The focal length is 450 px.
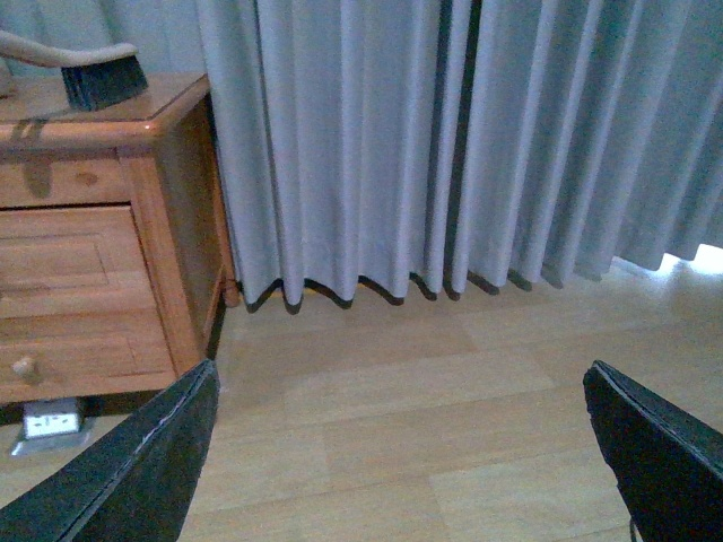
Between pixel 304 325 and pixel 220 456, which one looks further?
pixel 304 325

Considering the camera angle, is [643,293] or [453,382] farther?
[643,293]

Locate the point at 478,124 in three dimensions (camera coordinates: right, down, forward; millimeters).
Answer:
(225, -293, 866)

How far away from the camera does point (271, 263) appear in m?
1.028

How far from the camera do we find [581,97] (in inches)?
35.68

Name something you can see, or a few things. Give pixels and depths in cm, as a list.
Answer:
- brush (96, 73): 58.4 cm

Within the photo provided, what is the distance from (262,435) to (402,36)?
73.9cm

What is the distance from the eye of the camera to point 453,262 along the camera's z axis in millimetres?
1047

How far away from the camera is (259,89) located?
83.7 cm

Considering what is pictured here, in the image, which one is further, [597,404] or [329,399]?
[329,399]

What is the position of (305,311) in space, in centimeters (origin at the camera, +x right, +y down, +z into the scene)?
(-13.6, 8.4, 108.9)

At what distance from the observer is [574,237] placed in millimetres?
1056

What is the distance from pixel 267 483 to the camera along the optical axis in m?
0.695

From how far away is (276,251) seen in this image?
1.016 meters

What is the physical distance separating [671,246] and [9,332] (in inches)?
54.22

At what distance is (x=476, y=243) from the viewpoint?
3.531ft

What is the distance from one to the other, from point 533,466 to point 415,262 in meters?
0.510

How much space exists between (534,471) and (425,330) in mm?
388
